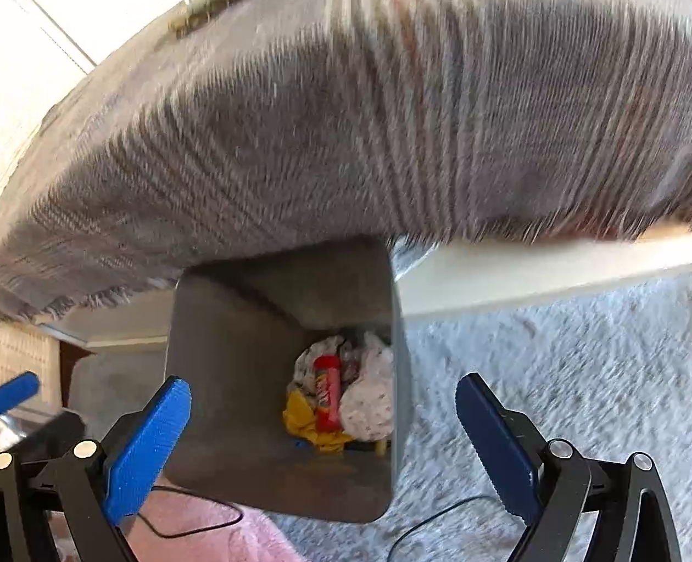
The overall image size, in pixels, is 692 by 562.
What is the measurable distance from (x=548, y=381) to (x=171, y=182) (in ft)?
1.439

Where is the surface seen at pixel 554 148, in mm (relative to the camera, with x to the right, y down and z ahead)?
(111, -69, 143)

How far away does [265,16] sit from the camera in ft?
0.436

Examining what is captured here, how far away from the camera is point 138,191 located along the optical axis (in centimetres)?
16.2

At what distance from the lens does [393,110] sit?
128mm

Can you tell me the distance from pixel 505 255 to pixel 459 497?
29.4 centimetres

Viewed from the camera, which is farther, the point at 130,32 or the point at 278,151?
the point at 130,32

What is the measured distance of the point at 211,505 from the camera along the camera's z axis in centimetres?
32.3

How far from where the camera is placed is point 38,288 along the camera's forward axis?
262mm

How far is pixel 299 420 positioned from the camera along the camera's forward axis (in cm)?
38.2

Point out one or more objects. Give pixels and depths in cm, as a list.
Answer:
- cup (369, 403): 34.4 cm
- red tube (329, 387): 37.8 cm
- bin (239, 393): 33.2 cm

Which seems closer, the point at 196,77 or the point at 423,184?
the point at 196,77

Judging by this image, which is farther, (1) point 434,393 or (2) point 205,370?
(1) point 434,393

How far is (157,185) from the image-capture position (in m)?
0.160

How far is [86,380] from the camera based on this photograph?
582 mm

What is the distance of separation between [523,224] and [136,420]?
240mm

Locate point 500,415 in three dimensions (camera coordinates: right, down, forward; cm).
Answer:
(4.3, 3.6, 8.1)

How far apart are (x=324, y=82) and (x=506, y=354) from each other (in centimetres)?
38.6
